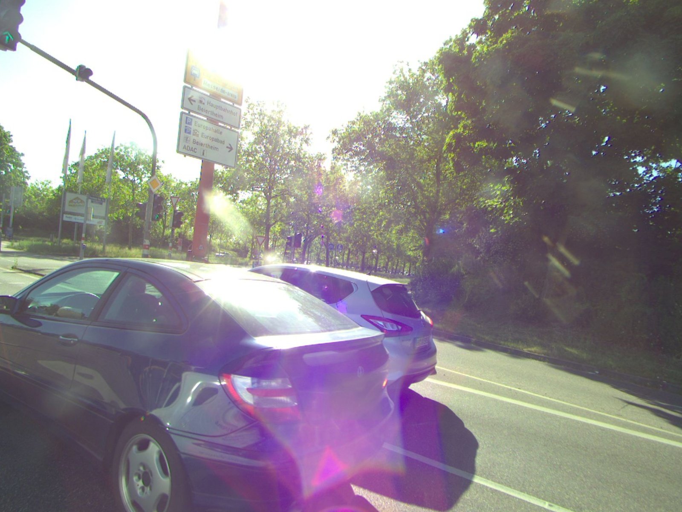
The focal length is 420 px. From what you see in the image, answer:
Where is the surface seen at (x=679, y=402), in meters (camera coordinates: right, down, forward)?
(6.06, 2.52, 7.76)

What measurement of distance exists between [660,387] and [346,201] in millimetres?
23392

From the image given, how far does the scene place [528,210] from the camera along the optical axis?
42.0 feet

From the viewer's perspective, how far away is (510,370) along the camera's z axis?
28.2 ft

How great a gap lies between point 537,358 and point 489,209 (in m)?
5.62

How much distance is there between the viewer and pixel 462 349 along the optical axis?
10.6 meters

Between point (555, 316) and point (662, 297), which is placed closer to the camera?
point (662, 297)

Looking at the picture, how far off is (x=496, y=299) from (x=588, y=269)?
3189mm

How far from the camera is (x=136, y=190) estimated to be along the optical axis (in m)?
39.2

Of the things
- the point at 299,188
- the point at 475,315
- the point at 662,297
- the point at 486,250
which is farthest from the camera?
the point at 299,188

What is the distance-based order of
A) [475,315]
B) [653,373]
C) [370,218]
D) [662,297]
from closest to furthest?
[653,373], [662,297], [475,315], [370,218]

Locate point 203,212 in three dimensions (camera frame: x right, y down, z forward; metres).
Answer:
(-18.08, -5.51, 54.33)

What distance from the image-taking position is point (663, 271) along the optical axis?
1470cm

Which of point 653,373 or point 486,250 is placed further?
point 486,250

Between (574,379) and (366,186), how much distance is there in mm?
21830

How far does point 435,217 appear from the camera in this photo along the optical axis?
35.0 m

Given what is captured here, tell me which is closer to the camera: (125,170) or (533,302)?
(533,302)

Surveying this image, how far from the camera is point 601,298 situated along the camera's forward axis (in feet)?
42.5

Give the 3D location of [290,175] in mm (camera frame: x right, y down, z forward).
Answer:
(-4235, -6379, 34687)

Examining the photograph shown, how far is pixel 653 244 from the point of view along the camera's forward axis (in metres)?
14.6

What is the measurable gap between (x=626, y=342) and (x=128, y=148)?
3996 centimetres

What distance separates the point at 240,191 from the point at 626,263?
26.5m

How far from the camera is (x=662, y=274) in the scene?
14.3 meters
